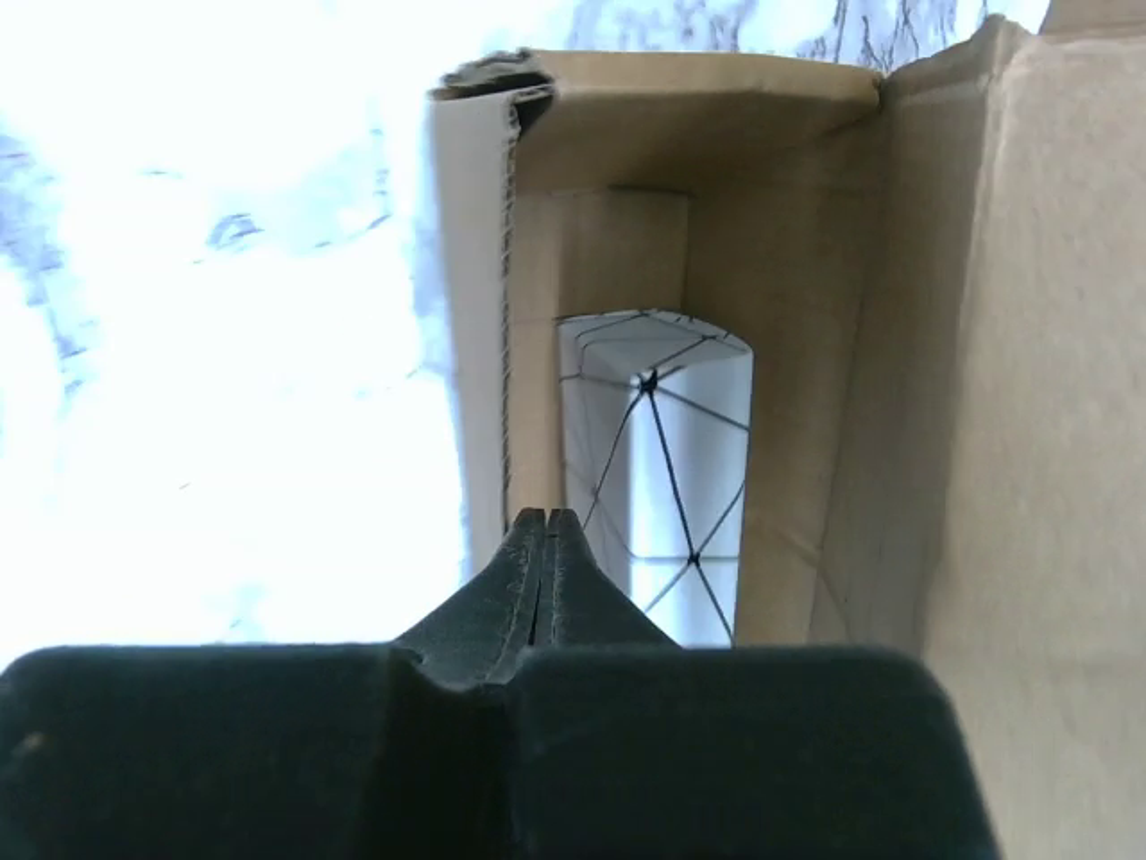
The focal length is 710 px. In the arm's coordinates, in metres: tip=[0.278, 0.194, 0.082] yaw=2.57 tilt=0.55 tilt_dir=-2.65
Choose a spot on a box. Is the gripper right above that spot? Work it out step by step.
Box: pixel (996, 242)
Where the gripper would land: (491, 413)
Error right in the picture ≈ 0.048 m
Error up in the picture ≈ 0.063 m
Picture right, in the arm's axes = (cos(yaw), sin(yaw)) = (cos(2.57), sin(2.57)) = (-0.841, 0.541)
Picture up, in the arm's axes = (-sin(yaw), cos(yaw)) = (-0.541, -0.841)
Move = error right * picture right + error up * picture up = 0.048 * (-0.841, 0.541) + 0.063 * (-0.541, -0.841) = (-0.074, -0.027) m
Goal = tip + move = (0.278, 0.194) + (-0.074, -0.027) = (0.204, 0.167) m
Distance to move = sqrt((-0.074)^2 + (-0.027)^2) = 0.079 m
Lined up (within 0.02 m)? 0.079 >= 0.02, so no
